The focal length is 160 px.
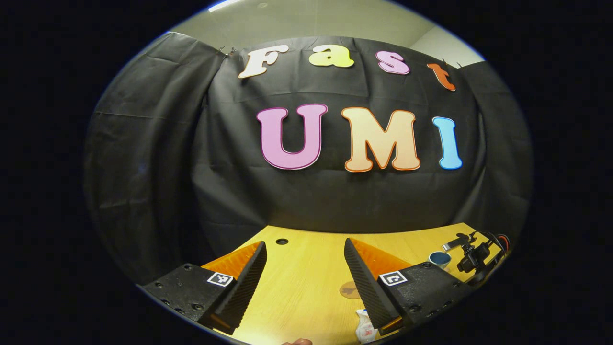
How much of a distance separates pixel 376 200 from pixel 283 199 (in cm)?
40.1

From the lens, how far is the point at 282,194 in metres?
0.652

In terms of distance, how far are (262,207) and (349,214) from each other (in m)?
0.398

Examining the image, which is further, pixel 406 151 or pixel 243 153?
pixel 243 153

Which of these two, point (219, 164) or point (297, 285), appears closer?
point (297, 285)

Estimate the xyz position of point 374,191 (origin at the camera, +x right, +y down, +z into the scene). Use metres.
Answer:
(0.287, 0.078, 0.598)

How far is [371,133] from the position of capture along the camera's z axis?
0.569 metres

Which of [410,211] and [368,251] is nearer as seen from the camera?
[368,251]

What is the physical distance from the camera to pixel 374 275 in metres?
0.074

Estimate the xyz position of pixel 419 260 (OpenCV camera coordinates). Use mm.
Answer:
(379, 324, 324)

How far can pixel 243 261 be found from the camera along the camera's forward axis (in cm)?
9.4

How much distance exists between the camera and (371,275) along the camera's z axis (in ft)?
0.238

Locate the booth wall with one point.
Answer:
[335,191]

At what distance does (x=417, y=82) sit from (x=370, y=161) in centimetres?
60.5

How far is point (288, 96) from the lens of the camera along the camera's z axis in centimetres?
61.8

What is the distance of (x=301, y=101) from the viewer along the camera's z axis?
0.606 meters

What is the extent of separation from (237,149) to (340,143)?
0.456 meters

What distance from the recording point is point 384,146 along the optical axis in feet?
1.857
